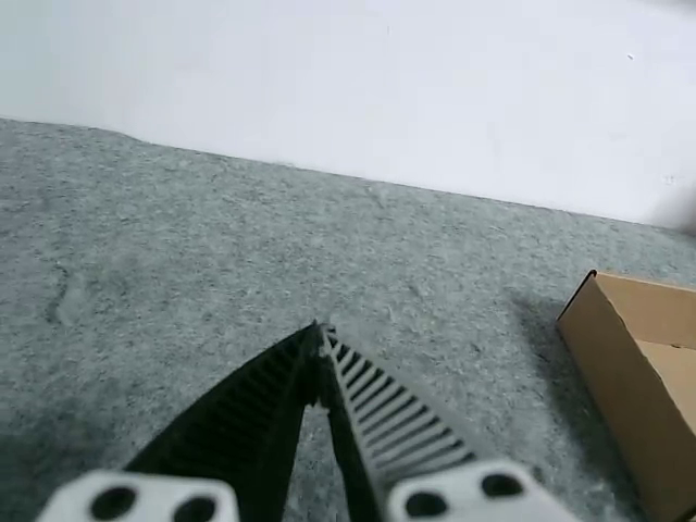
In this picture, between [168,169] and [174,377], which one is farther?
[168,169]

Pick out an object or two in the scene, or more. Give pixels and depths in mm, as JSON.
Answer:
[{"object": "carpet", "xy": [326, 261], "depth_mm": 339}, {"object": "white wall", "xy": [349, 76], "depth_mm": 404}]

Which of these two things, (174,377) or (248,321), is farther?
(248,321)

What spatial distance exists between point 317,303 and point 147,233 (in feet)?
0.396

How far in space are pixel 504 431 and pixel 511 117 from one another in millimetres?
292

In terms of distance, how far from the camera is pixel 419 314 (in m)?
0.316

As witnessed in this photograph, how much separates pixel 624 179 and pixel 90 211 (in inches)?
18.83

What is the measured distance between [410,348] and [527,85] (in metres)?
0.271

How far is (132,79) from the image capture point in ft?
1.278

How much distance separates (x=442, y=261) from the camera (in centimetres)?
37.3

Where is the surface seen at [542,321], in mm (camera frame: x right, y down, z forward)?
(135, 42, 341)

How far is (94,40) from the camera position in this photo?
37.0 centimetres

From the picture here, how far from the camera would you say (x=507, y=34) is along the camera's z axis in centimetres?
39.8

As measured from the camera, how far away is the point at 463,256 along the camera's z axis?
38.7 centimetres

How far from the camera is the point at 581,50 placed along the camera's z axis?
0.411 metres

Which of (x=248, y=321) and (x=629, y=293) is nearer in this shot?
(x=248, y=321)

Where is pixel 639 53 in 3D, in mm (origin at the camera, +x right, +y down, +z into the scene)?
(249, -177, 418)

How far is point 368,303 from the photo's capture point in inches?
12.32
